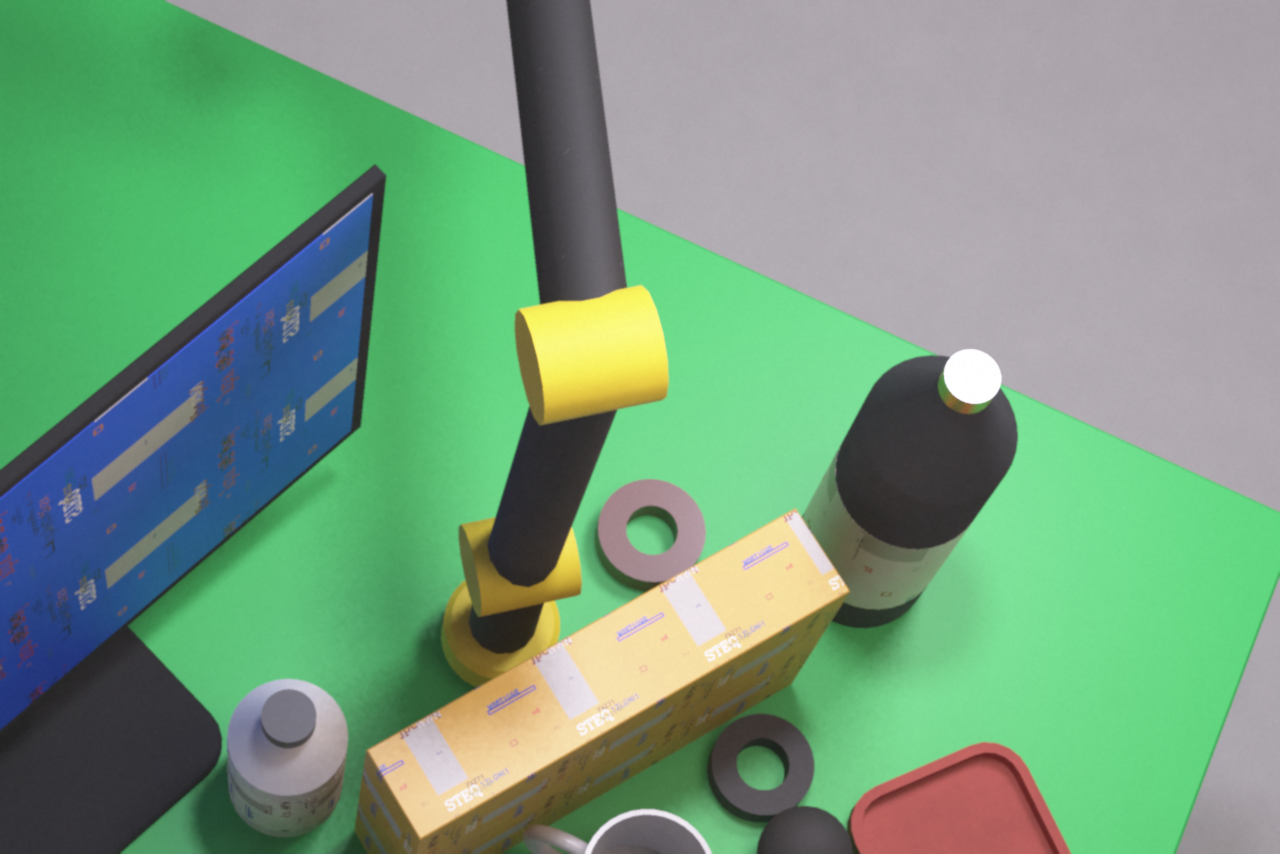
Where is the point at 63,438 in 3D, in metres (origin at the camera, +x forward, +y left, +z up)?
(1.350, 0.265, -0.005)

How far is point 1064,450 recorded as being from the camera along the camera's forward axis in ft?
6.150

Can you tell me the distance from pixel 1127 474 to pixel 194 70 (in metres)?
0.653

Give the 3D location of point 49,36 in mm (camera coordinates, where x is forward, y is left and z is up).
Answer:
(1889, 380, 251)

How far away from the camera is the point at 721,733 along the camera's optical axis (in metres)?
1.760

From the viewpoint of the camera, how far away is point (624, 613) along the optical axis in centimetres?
160.0

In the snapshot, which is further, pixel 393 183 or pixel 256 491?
pixel 393 183

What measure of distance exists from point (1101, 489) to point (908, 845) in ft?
0.886

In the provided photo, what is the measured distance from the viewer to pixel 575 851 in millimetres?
1670

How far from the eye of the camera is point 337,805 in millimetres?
1735

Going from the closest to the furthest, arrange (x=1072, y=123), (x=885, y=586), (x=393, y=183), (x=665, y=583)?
(x=665, y=583)
(x=885, y=586)
(x=393, y=183)
(x=1072, y=123)

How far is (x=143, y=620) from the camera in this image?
1.760 m

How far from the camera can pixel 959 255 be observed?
268.6cm

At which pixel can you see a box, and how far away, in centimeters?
(603, 700), 158.1 centimeters

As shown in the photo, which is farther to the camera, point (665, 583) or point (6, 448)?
point (6, 448)

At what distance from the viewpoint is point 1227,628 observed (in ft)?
6.054

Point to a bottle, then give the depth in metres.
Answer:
(286, 757), 1.613 metres

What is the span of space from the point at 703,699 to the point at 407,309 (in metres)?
0.350

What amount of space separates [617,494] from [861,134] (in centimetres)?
98.9
